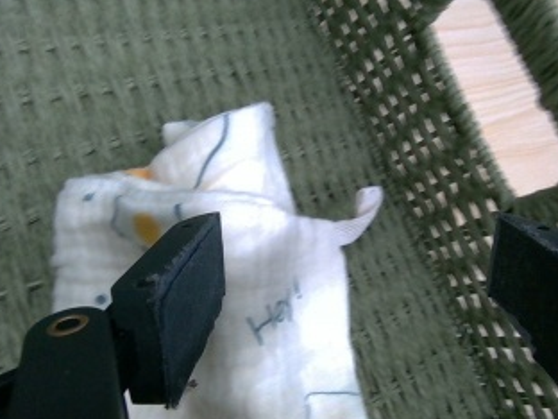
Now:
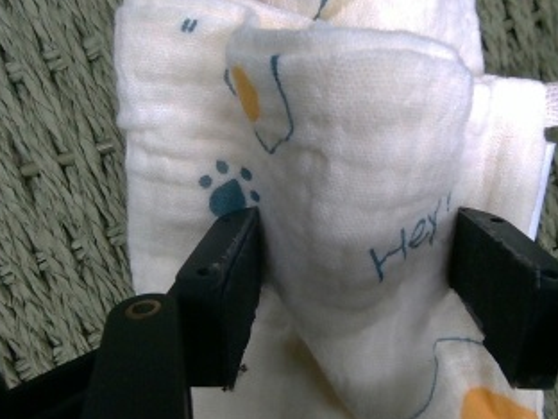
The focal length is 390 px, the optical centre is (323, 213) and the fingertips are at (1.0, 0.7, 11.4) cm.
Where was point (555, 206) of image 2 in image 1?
[357, 302]
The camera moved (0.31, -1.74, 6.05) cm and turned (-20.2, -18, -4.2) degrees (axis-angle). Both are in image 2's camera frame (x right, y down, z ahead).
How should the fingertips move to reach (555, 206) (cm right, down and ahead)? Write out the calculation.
Match in image 1: (357, 302)
Lens distortion: small
Without the rotation = (357, 302) rotated by (20.2, 18, 4.2) degrees = (486, 170)
Shift in x = 486 − 555 = -69 px
Pixels from centre = 486 − 323 = 163 px
Depth = (focal length × move right − pixels from centre × move ahead) ÷ shift = (390 × 0.31 − 163 × 6.05) ÷ (-69) = (120.9 − 986.15) ÷ (-69) = -865.25 ÷ (-69) = 12.5 cm
Right of the camera = (x − centre x) × depth ÷ focal length = (555 − 323) × 12.5 ÷ 390 = 7.4 cm
Down from the camera = (y − centre y) × depth ÷ focal length = (206 − 213) × 12.5 ÷ 390 = -0.2 cm
From the fingertips = (right, down, depth) − fingertips = (7.4, -0.2, 12.5) − (1.0, 0.7, 11.4) = (6.4, -0.9, 1.1) cm
Is that point where the fingertips would close? no
